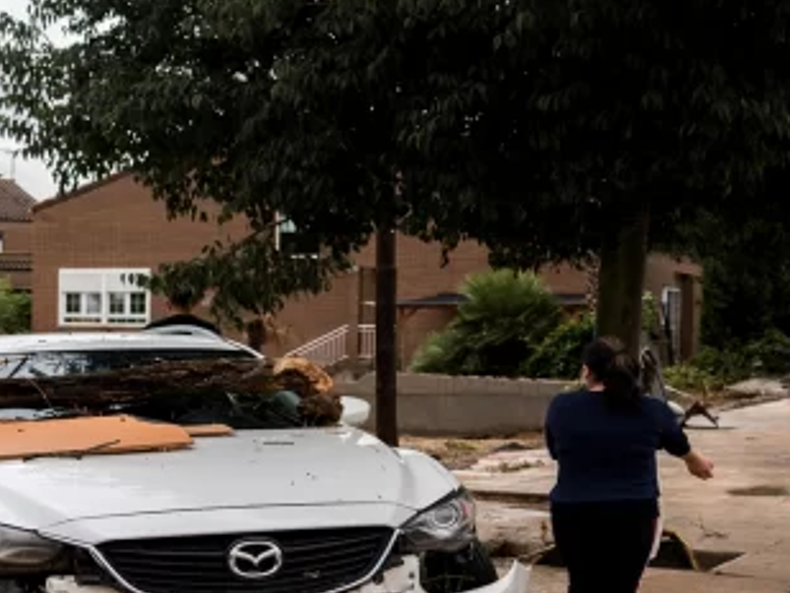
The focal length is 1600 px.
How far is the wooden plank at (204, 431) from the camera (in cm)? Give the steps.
Edges: (185, 431), (233, 430)
True size: about 21.5 cm
Size in the image = sqrt((233 - 185)^2 + (431 - 430)^2) = 48 px
Depth = focal length * true size / size in the image = 1600 * 21.5 / 48 = 716.7 cm
